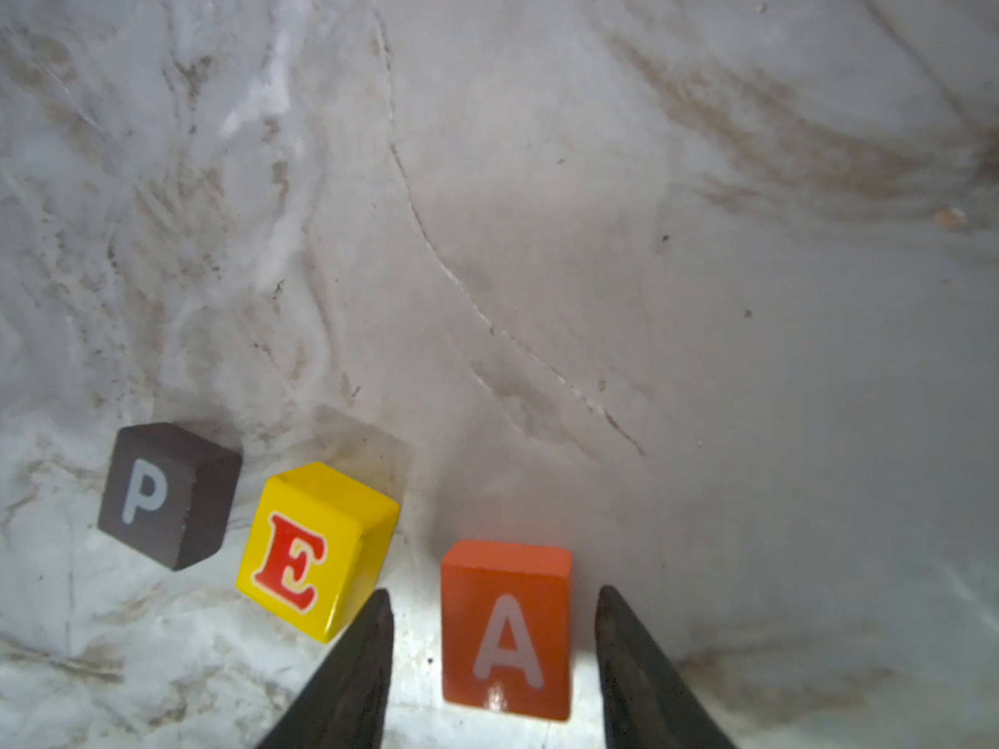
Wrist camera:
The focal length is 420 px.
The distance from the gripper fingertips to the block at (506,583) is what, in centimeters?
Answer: 0.7 cm
